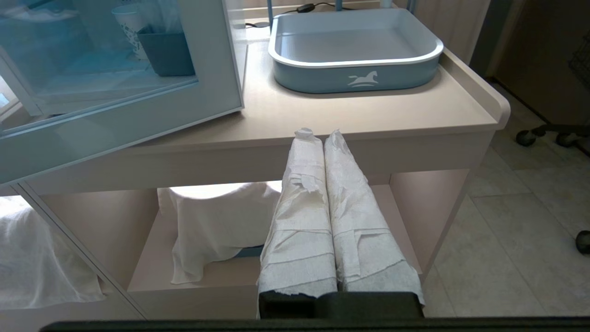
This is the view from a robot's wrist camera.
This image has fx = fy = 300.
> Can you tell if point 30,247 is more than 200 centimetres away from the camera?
no
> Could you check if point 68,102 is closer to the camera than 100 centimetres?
yes
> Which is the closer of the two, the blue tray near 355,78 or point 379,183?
the blue tray near 355,78
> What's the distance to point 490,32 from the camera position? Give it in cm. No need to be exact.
216 centimetres
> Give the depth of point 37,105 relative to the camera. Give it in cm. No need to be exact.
52 centimetres
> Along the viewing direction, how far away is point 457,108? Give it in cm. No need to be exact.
51 centimetres
